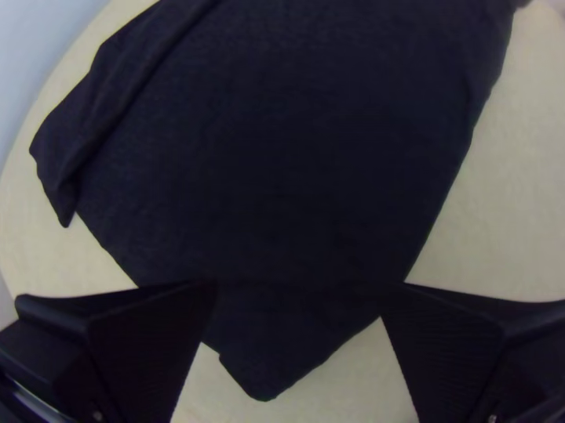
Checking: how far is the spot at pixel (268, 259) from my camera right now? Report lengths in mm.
187 millimetres
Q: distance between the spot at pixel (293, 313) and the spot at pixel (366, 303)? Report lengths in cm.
5.1 centimetres
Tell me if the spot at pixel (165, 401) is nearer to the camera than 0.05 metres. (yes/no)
no
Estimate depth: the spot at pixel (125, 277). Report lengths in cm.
20.2 centimetres
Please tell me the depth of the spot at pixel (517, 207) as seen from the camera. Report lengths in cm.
16.6 centimetres
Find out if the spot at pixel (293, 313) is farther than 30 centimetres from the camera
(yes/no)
no
